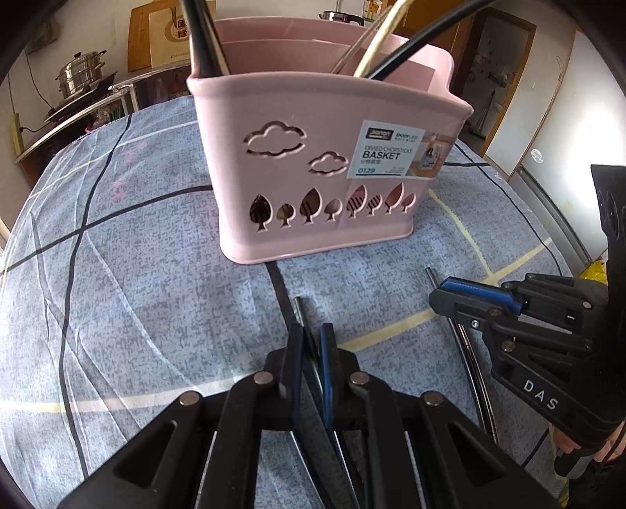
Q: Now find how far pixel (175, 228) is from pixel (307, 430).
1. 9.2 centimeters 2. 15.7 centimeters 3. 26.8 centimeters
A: 2.
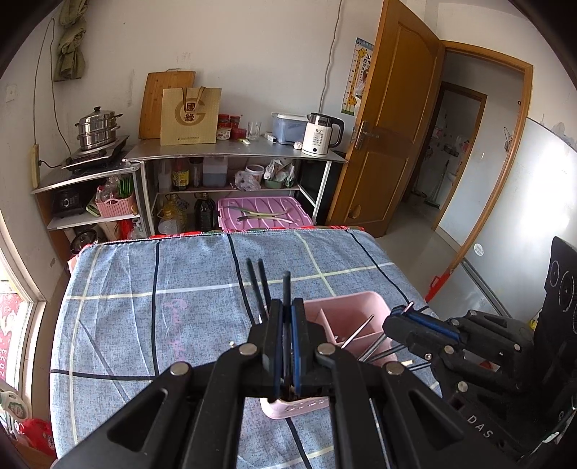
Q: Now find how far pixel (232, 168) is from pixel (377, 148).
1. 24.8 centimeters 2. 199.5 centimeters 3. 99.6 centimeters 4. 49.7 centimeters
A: 3.
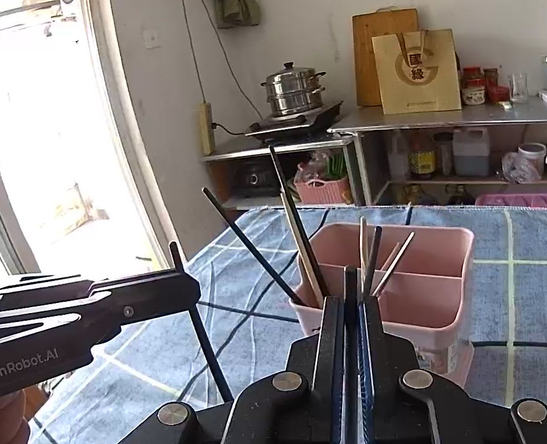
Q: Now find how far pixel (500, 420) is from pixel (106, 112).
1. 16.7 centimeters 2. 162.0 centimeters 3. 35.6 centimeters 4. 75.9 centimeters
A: 2.
